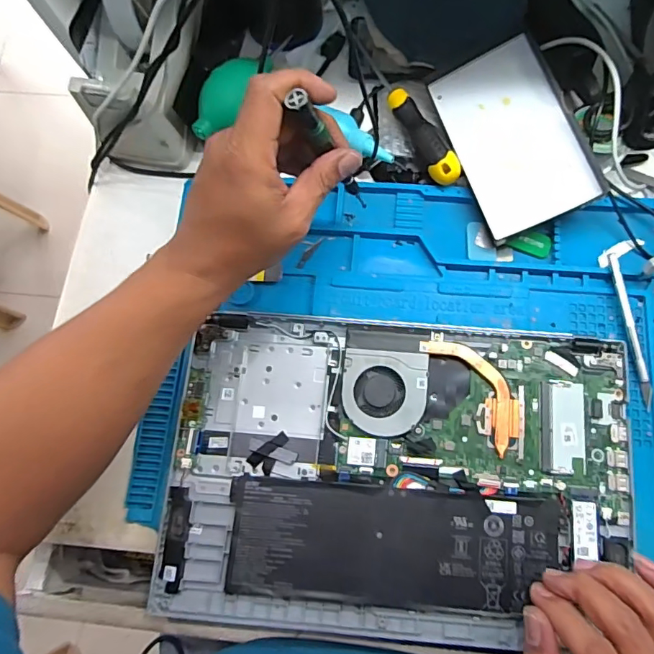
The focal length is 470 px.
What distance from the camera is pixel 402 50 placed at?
18.50 inches

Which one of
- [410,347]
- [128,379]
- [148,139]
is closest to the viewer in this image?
[128,379]

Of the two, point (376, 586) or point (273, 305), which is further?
point (273, 305)

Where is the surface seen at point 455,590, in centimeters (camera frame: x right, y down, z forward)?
(9.6, 19.6, 33.8)

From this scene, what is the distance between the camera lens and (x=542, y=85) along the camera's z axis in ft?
1.333

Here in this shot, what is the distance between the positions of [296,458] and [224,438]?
0.063 m

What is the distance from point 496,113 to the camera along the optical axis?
426 mm

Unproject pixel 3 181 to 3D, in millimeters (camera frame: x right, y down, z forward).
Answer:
(-957, -434, 1532)

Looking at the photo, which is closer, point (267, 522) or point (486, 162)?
point (267, 522)

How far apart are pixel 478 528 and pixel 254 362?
22.3cm

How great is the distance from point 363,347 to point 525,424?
145 millimetres

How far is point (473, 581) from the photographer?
33.7 cm

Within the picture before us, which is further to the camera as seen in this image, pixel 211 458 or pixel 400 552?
pixel 211 458

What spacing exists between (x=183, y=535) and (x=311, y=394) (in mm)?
145

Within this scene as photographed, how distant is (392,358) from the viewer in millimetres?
387

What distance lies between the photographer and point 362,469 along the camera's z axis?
37.0cm

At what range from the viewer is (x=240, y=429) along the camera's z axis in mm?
394

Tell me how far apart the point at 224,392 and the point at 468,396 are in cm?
20.2

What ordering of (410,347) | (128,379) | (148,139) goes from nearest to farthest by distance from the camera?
1. (128,379)
2. (410,347)
3. (148,139)

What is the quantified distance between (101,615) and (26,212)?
1.317 m

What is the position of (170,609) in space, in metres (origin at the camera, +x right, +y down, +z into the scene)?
(-0.116, 0.214, 0.367)

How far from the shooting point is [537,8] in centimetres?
43.7

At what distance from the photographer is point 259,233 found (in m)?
0.317
